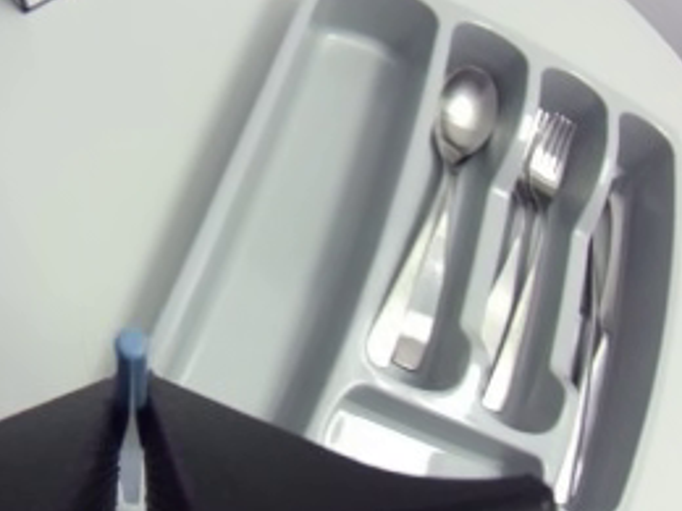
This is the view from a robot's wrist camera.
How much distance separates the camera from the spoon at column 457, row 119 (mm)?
Approximately 369 millimetres
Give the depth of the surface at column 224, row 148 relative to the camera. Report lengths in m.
Approximately 0.346 metres
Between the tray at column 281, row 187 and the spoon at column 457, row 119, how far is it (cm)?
Approximately 12.1 centimetres
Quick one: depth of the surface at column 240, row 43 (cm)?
Approximately 37.4 centimetres
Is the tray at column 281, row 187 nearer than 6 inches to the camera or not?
No
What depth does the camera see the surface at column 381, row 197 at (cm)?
Approximately 32.9 centimetres
